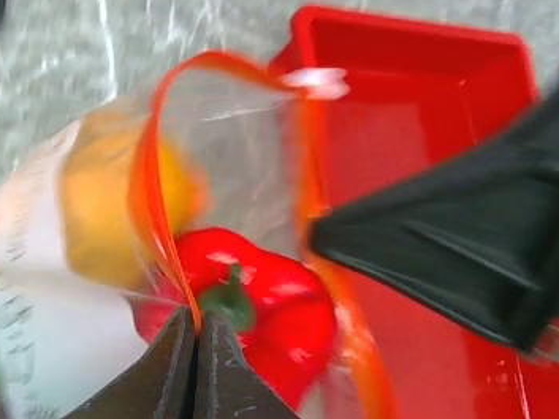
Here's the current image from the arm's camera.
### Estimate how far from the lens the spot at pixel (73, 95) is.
47.5 cm

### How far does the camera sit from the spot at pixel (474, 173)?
21.8 cm

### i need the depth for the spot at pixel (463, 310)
22.6 cm

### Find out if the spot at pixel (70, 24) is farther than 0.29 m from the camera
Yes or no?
yes

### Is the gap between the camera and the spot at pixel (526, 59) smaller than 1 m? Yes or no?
yes

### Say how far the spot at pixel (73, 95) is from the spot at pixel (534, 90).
45.6 cm

